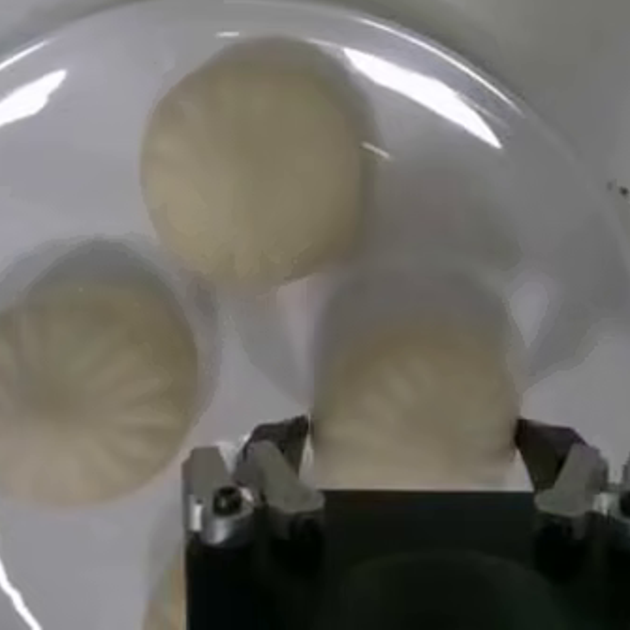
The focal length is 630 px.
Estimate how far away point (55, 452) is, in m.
0.199
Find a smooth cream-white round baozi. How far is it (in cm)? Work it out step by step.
Pixel: (76, 393)
Edge pixels: (76, 286), (76, 504)
Apparent size = 504 - 286 = 218 px
Actual size: about 7.2 cm
Distance = focal length * actual size / apparent size = 630 * 7.2 / 218 = 20.8 cm
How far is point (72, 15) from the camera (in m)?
0.233
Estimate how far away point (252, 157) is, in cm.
20.4
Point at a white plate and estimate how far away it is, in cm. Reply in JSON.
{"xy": [8, 179], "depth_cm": 22.1}
